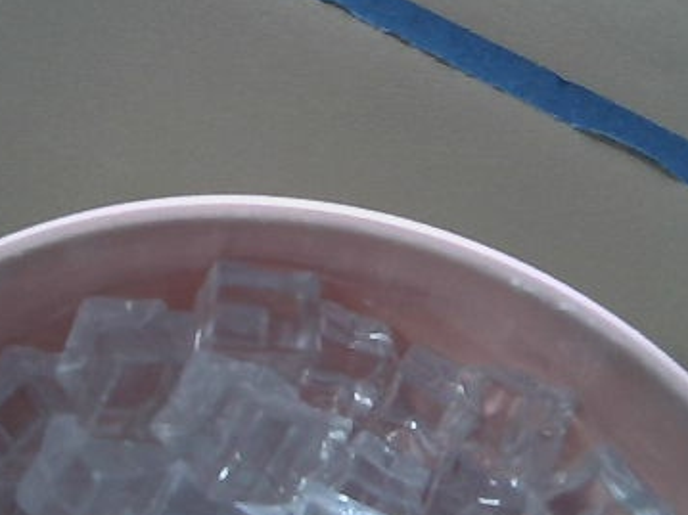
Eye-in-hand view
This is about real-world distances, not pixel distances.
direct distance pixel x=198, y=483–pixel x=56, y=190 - 10 centimetres
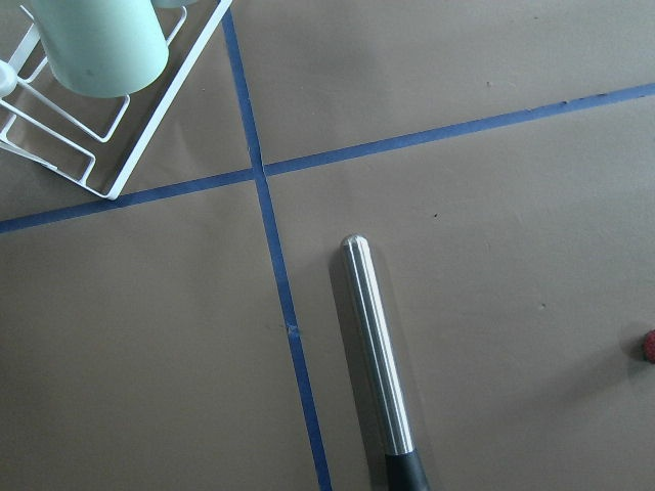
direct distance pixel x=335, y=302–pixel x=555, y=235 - 19 centimetres
